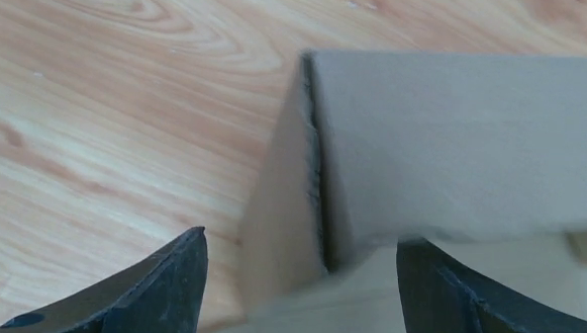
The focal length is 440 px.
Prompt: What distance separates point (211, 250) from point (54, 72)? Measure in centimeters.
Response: 14.8 cm.

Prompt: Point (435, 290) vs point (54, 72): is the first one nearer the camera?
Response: Yes.

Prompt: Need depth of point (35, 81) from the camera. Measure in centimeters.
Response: 27.3 cm.

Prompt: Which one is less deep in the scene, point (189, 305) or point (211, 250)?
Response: Point (189, 305).

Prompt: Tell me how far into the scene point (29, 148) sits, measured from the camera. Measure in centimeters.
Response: 26.5 cm.

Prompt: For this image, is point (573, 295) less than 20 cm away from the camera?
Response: No.

